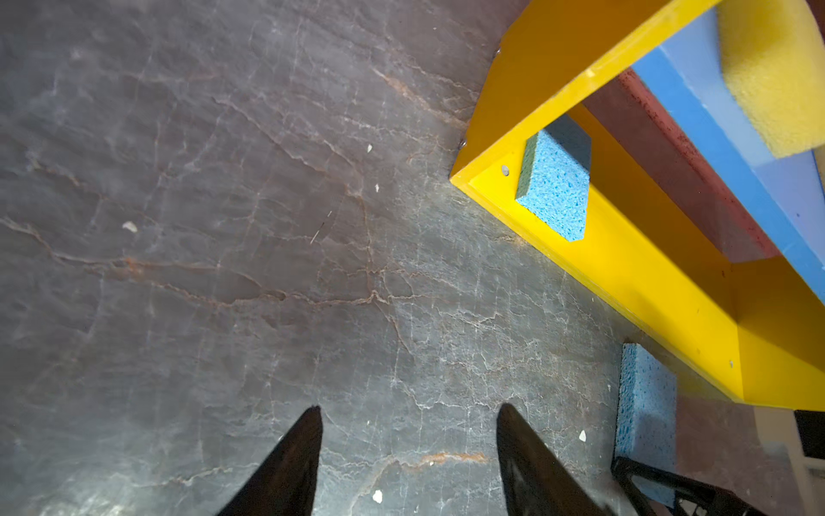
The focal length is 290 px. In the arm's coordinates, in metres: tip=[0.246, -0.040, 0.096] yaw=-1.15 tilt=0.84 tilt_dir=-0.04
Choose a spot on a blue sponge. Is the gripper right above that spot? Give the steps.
Blue sponge: pixel (554, 179)
Going straight down, the gripper lands at: (337, 386)
Gap right in the picture ≈ 0.185 m
Gap up in the picture ≈ 0.158 m
Picture right, in the arm's axes = (cos(yaw), sin(yaw)) = (cos(-1.15), sin(-1.15)) = (0.408, -0.913)
Picture up, in the arm's axes = (-sin(yaw), cos(yaw)) = (0.913, 0.408)
Move = gap right * picture right + gap up * picture up = 0.185 * (0.408, -0.913) + 0.158 * (0.913, 0.408) = (0.220, -0.104) m
Goal = tip + move = (0.246, -0.040) + (0.220, -0.104) = (0.466, -0.144) m
Distance to move = sqrt(0.220^2 + (-0.104)^2) = 0.243 m
Lined up (within 0.02 m)? 0.243 >= 0.02, so no
